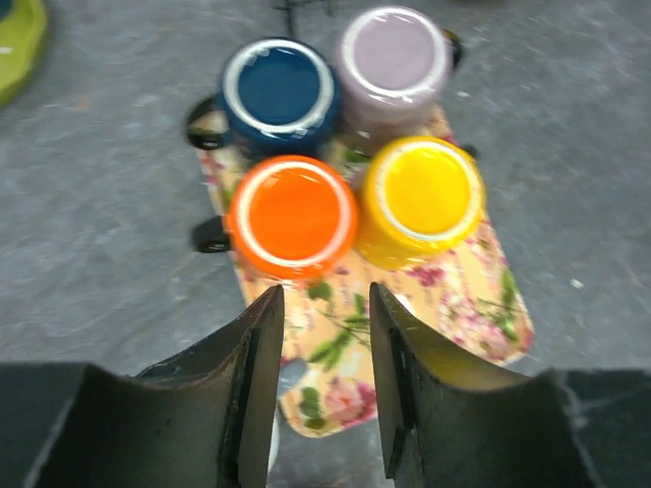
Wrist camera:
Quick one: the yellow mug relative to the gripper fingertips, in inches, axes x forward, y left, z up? (4.6, -2.4, 2.1)
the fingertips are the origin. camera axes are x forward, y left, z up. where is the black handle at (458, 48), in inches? (7.0, -4.2, 7.2)
